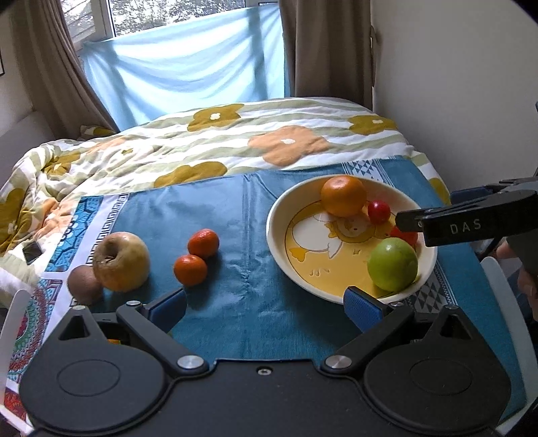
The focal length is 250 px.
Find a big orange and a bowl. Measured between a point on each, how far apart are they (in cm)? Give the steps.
Big orange: pixel (342, 193), depth ≈ 29.7 cm
Bowl: pixel (322, 251), depth ≈ 28.6 cm
Gap across the image ≈ 7.6 cm
Depth gap = 29.7 - 28.6 = 1.1 cm
Straight-line distance = √(gap across the image² + depth gap²) = √(7.6² + 1.1²) = 7.7 cm
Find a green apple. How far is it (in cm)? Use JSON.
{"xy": [393, 263], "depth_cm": 21.1}
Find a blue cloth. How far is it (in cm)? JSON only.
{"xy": [223, 58], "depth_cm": 125.7}
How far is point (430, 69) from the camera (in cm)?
70.0
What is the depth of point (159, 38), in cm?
109.0
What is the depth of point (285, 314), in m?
0.239
